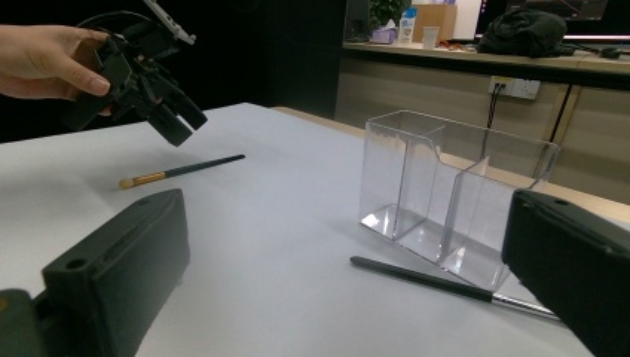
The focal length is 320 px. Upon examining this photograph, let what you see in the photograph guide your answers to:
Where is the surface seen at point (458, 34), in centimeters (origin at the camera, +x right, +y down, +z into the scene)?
(93.1, -92.2, 207.6)

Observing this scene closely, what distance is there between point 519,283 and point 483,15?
1.769 metres

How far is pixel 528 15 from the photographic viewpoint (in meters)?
1.216

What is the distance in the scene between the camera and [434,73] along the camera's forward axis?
150.7 centimetres

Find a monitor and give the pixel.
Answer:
(581, 9)

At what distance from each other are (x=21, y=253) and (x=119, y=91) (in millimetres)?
158

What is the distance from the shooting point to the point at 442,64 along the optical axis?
1.108 m

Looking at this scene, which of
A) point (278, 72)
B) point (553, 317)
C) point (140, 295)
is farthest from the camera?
point (278, 72)

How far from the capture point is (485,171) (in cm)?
26.0

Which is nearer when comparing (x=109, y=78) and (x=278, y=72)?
(x=109, y=78)

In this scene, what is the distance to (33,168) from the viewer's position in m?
0.405

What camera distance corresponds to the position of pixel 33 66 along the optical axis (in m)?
0.288

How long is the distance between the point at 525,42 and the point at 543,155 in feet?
4.132

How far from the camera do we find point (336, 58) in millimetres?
1443

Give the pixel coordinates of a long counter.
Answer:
[476, 60]

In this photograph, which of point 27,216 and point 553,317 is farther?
point 27,216

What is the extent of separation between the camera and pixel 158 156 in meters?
0.449

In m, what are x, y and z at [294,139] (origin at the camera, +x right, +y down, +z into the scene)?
(-0.032, -0.063, 0.531)

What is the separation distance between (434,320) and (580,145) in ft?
4.592
